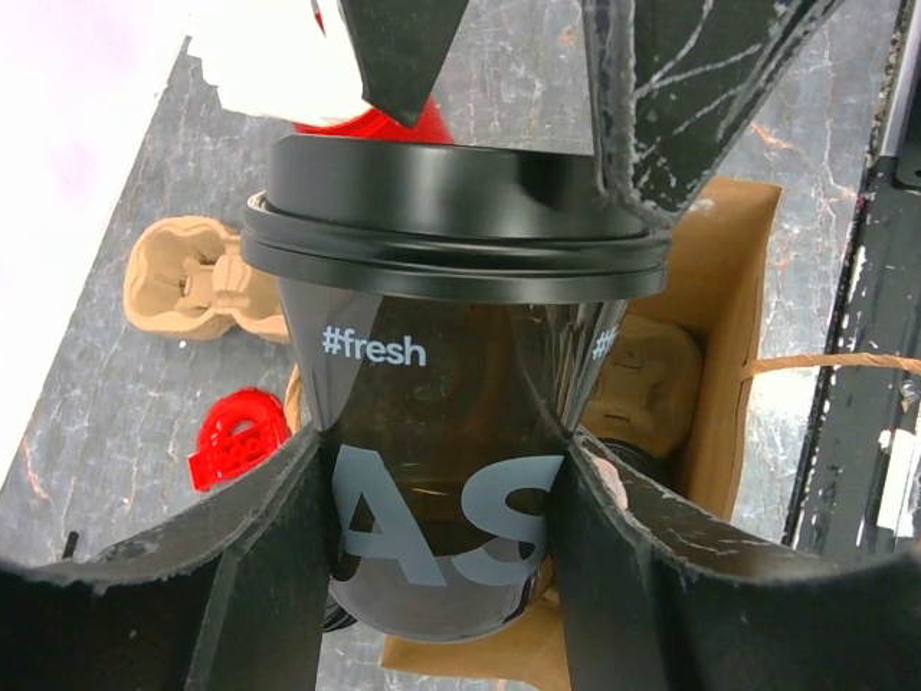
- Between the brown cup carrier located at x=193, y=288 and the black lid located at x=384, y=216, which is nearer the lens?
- The black lid.
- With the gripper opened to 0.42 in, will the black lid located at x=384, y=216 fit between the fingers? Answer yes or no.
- No.
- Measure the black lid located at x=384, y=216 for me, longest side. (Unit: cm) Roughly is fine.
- ~7 cm.
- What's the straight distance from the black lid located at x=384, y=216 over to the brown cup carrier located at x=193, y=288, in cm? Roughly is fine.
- ~55 cm.
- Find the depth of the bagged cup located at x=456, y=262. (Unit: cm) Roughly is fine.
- ~9 cm.
